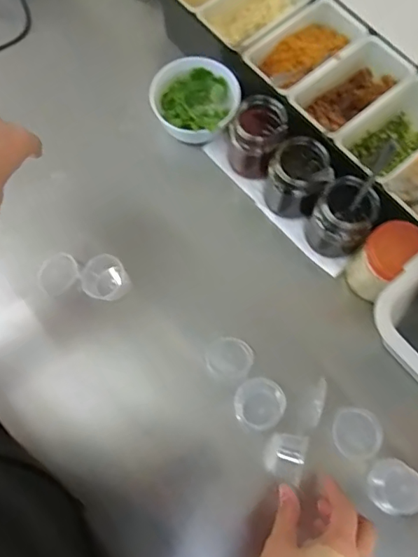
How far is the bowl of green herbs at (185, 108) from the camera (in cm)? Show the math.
Opposite edges: (149, 100), (241, 100)
True size ≈ 11.5 cm
Size in pixels = 241 − 149 = 92 px
Focal length ≈ 500 px
Distance from the camera = focal length × true size / size in pixels = 500 × 11.5 / 92 = 62.5 cm
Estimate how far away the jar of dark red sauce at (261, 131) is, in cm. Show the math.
Opposite edges: (257, 94), (257, 179)
True size ≈ 10.2 cm
Size in pixels = 179 − 94 = 85 px
Distance from the camera = focal length × true size / size in pixels = 500 × 10.2 / 85 = 60.0 cm
